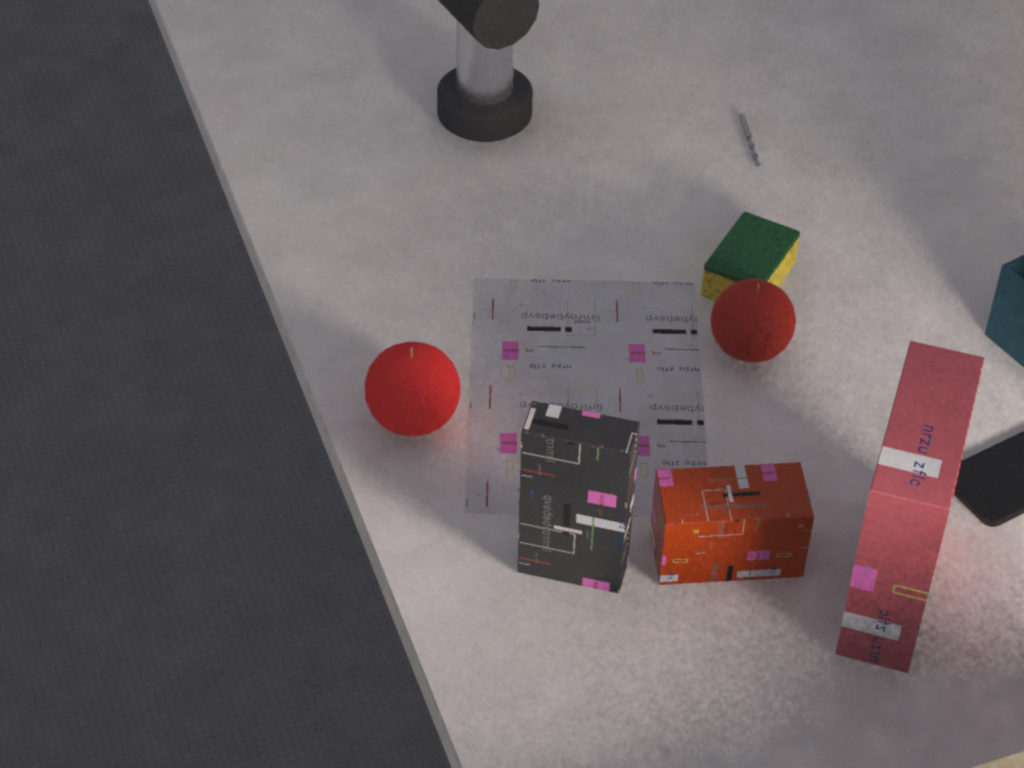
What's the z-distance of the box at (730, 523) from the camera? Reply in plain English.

The box at (730, 523) sits about 1.62m away.

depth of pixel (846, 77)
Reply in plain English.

Pixel (846, 77) sits about 2.17m away.

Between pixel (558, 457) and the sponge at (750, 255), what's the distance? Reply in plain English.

Roughly 0.42m.

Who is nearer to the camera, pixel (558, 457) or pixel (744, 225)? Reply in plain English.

Pixel (558, 457) is nearer.

